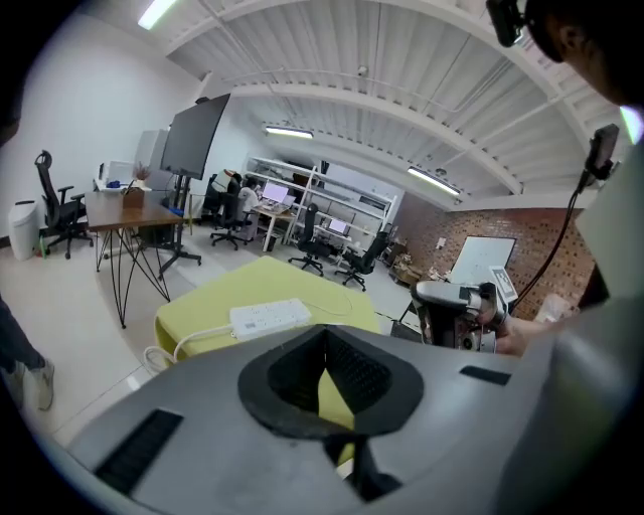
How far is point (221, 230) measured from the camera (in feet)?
9.251

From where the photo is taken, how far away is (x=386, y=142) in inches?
100.15

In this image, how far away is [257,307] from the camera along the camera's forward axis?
374 millimetres

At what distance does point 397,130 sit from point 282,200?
102.06 inches

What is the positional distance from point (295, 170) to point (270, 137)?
1566 mm

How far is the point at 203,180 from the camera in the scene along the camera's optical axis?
239.4 cm

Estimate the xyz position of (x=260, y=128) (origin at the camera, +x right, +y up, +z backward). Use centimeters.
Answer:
(-166.6, 336.5, -319.1)

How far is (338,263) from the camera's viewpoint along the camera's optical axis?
3299 millimetres

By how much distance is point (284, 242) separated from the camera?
3518 mm

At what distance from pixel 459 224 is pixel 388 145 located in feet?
8.124

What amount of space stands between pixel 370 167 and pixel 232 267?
3647 millimetres

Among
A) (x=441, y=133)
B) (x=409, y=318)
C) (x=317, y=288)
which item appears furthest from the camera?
(x=409, y=318)

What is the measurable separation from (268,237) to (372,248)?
183.3cm

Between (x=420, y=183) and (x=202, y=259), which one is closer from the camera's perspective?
(x=202, y=259)

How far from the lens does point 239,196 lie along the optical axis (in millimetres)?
2250

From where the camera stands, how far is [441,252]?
3263 millimetres

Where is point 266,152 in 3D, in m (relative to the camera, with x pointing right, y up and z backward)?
(-1.711, 3.091, -3.945)

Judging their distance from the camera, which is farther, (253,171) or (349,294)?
(253,171)

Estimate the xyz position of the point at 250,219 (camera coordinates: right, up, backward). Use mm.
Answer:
(-1354, 643, -2642)

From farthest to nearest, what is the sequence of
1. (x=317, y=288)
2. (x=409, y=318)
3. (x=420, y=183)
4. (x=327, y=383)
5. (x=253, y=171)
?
(x=253, y=171), (x=420, y=183), (x=409, y=318), (x=317, y=288), (x=327, y=383)

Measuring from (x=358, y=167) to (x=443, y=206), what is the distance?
8.093 ft

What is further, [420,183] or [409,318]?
[420,183]

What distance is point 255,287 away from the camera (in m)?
0.508
